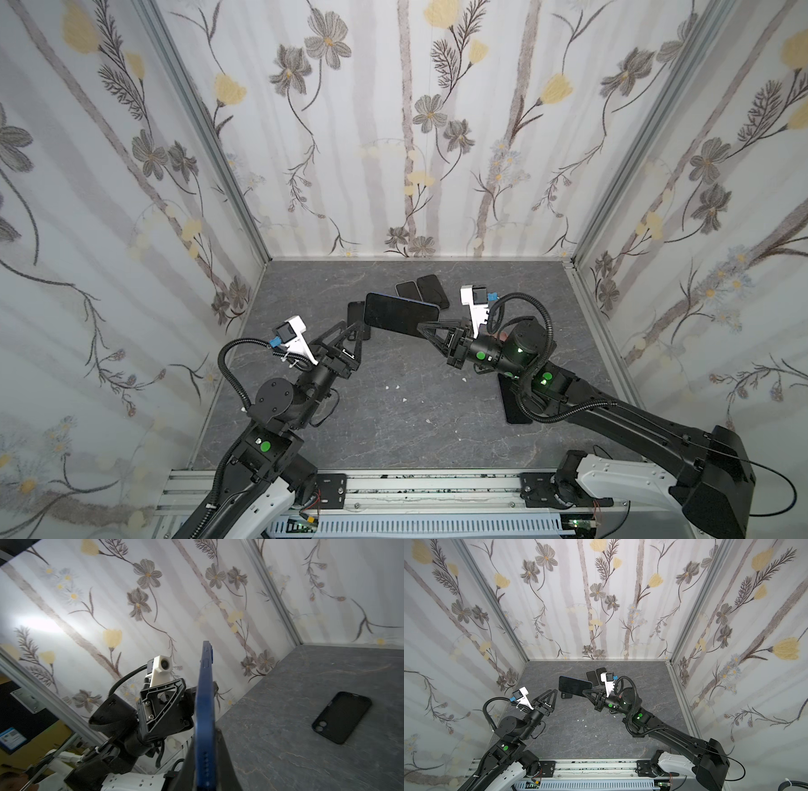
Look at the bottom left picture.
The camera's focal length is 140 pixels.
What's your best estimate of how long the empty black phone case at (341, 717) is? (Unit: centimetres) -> About 15.2 centimetres.
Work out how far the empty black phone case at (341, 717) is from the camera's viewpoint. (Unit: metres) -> About 0.385 metres.
